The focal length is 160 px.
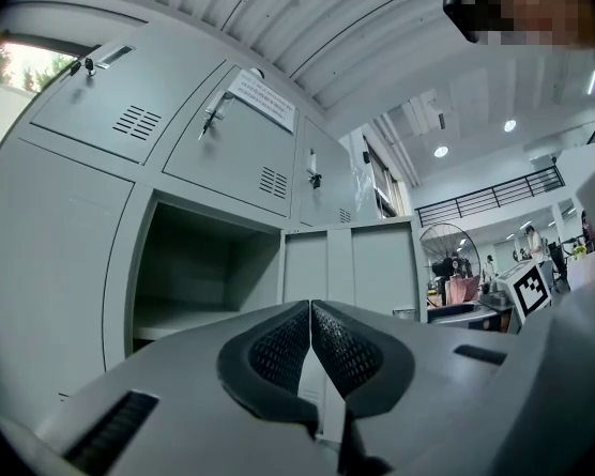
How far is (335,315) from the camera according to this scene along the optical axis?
0.09 metres

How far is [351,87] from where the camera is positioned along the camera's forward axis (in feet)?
3.65

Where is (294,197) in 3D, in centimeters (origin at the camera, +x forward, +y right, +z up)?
(38.7, -0.7, 9.9)

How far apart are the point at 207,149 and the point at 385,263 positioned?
0.38 meters

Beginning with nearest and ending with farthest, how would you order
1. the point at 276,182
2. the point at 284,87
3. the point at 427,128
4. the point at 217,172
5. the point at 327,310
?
the point at 327,310 < the point at 217,172 < the point at 276,182 < the point at 284,87 < the point at 427,128

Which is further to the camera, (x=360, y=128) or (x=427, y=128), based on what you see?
(x=427, y=128)

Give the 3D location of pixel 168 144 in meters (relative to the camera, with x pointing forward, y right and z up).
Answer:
(0.207, -0.219, 0.150)

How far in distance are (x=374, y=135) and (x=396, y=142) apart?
1.01 meters

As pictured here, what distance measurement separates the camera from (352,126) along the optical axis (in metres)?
1.32

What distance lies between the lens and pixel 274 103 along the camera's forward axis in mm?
396

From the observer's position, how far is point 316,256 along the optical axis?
12.09 inches

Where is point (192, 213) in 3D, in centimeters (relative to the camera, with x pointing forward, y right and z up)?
(31.4, -22.7, 4.9)

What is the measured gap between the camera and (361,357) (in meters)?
0.07

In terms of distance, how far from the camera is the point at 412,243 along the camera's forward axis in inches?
9.21

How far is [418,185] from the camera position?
5290mm

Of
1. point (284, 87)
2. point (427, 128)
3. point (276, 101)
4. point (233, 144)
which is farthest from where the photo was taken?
point (427, 128)

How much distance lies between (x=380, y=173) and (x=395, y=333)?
17.450 ft

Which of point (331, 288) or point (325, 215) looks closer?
point (331, 288)

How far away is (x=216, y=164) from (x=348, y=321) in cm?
31.2

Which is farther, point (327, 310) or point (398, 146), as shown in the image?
point (398, 146)

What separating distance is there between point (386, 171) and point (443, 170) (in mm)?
2656

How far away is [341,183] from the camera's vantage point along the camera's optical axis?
0.57 metres

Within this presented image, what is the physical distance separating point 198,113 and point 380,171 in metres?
5.26
